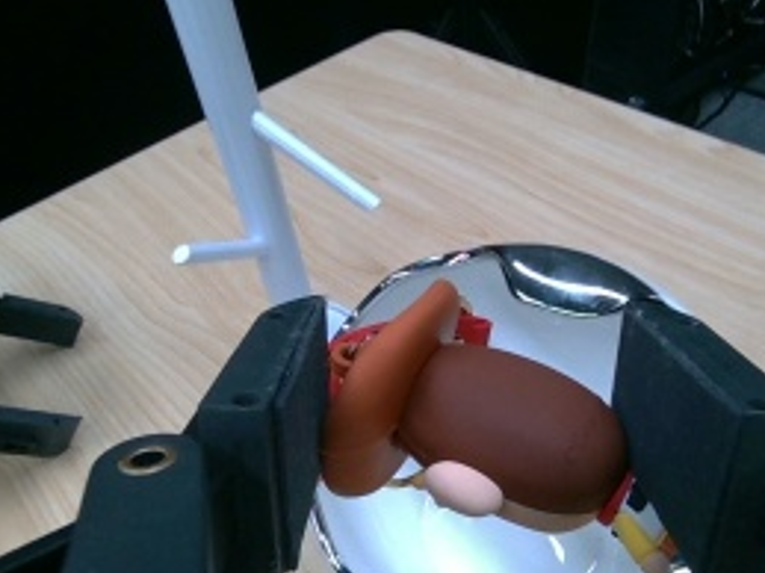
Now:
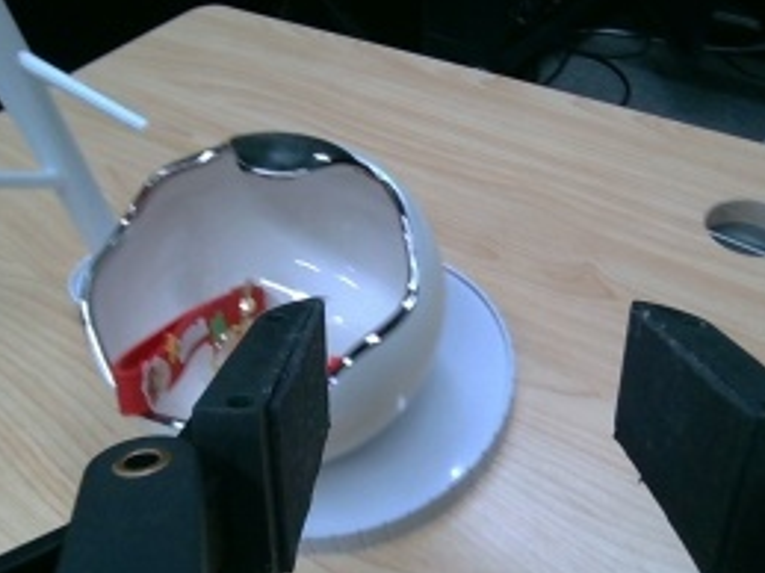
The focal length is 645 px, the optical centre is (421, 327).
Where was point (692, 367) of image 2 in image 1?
on the gripper
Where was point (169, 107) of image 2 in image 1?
[354, 143]
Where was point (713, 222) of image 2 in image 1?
out of view
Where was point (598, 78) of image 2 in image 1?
out of view
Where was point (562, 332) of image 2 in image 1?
out of view
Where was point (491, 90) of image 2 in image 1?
[723, 161]
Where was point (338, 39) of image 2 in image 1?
[538, 82]
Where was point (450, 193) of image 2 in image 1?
[679, 288]
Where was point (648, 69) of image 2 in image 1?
out of view
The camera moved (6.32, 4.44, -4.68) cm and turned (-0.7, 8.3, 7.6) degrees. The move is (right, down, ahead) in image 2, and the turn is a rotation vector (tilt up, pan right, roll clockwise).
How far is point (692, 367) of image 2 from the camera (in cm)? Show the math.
Match in image 1: it moves with the camera, so can't triangulate
Estimated depth ~ 8.3 cm
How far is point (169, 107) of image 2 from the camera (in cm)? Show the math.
Match in image 1: (354, 143)
Lens distortion: small
With the camera's turn undone = (354, 143) rotated by (0.7, -8.3, -7.6) degrees = (232, 146)
Parallax in x = 232 - 169 = 63 px
Pixels from centre = 232 - 421 = -189 px
Depth = (focal length * move right - pixels from centre * move ahead) / parallax = (645 * 6.32 - (-189) * (-4.68)) / 63 = (4076.4 - 884.52) / 63 = 3191.88 / 63 = 50.7 cm
